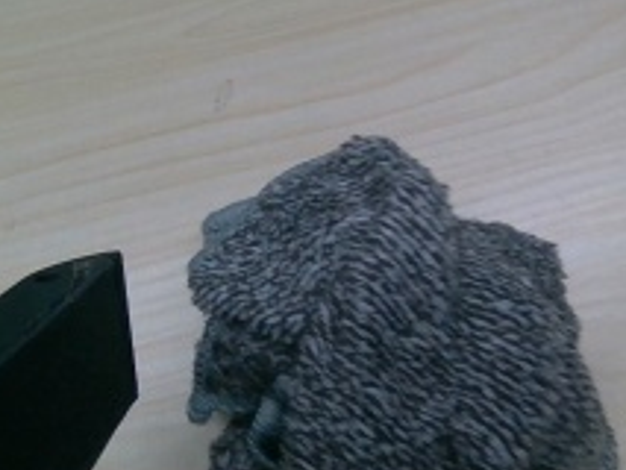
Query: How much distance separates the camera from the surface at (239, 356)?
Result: 13.1 centimetres
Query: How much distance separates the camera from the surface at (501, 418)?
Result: 11.1 centimetres
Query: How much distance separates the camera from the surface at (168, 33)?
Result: 27.1 centimetres
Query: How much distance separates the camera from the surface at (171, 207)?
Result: 22.3 centimetres
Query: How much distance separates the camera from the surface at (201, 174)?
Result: 23.0 centimetres
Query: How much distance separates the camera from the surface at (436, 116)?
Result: 23.2 centimetres
